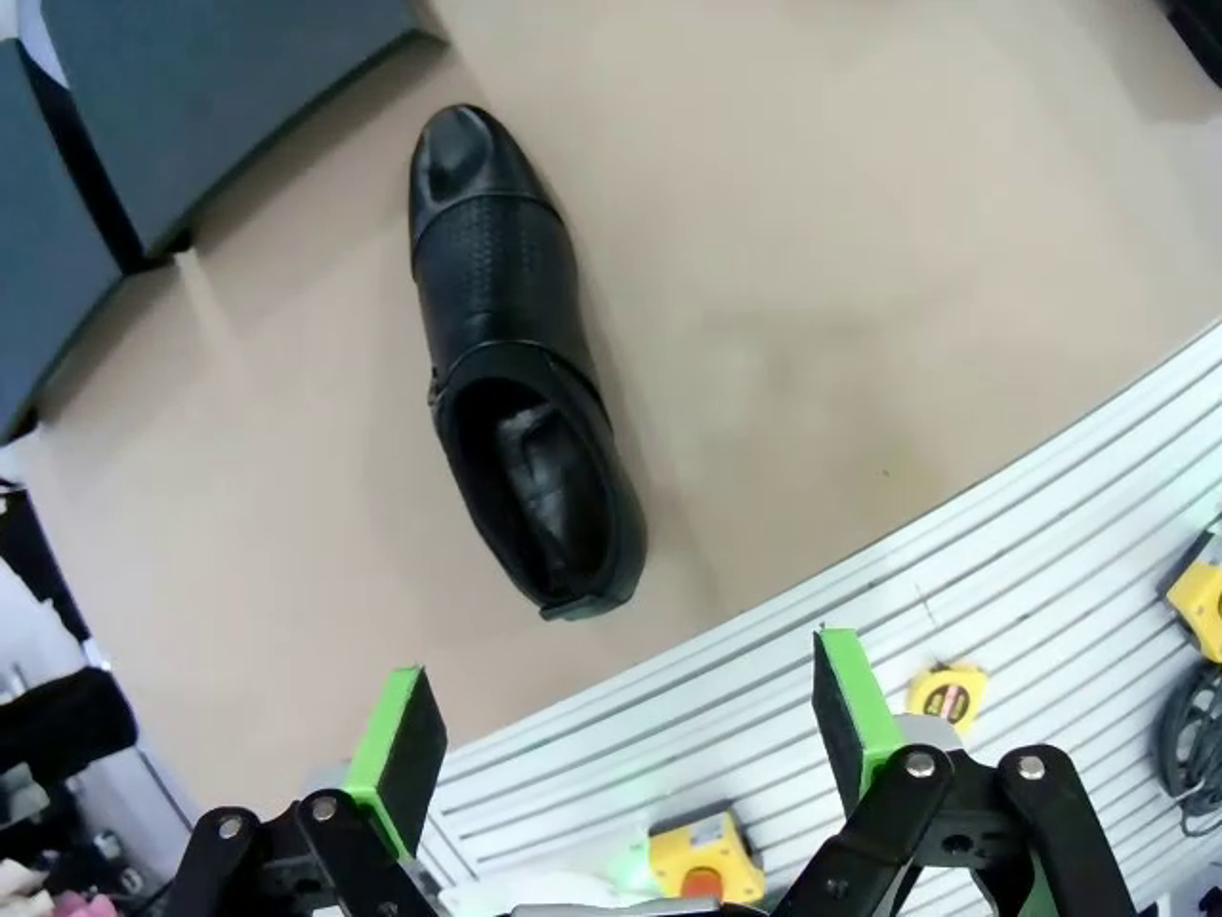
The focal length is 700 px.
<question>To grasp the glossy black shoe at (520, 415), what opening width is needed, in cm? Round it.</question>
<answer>7 cm</answer>
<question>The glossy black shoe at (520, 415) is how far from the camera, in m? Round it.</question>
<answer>0.32 m</answer>
